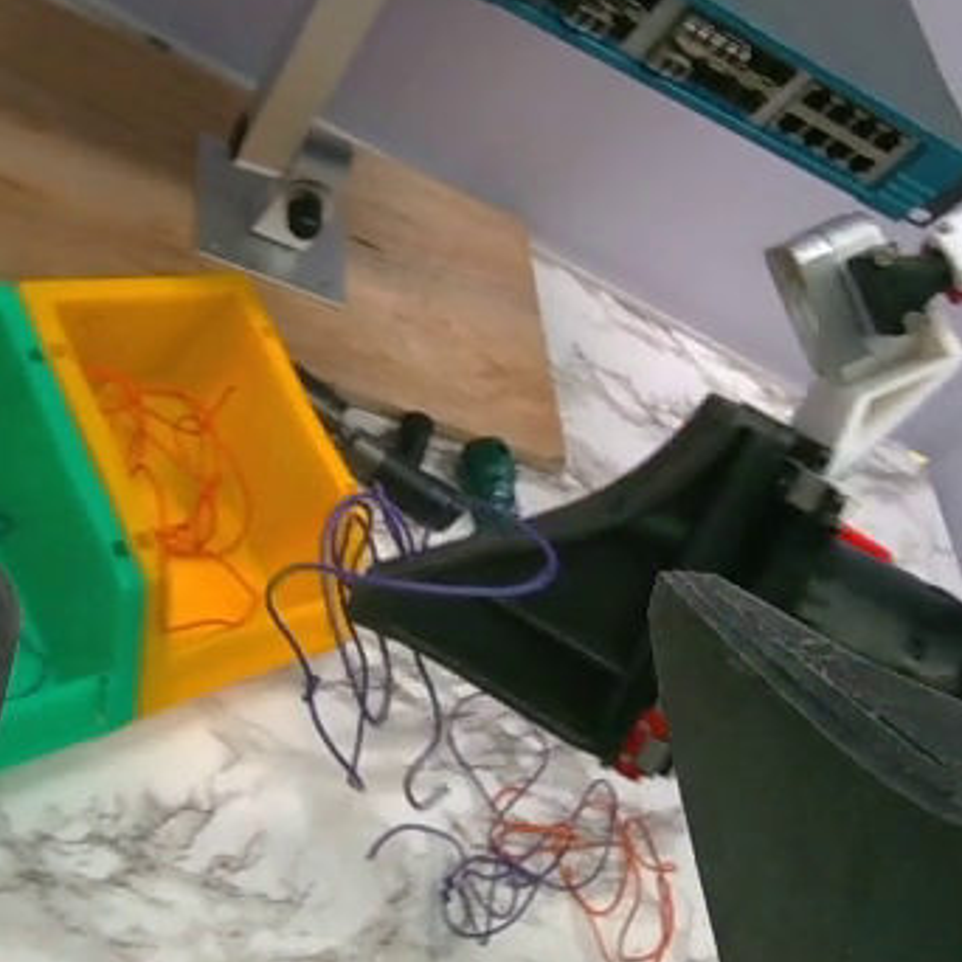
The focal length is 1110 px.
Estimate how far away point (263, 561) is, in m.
0.54
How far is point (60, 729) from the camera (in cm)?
41.6
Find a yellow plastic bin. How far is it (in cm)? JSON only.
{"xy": [158, 358], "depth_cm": 55.2}
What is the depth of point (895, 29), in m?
0.49
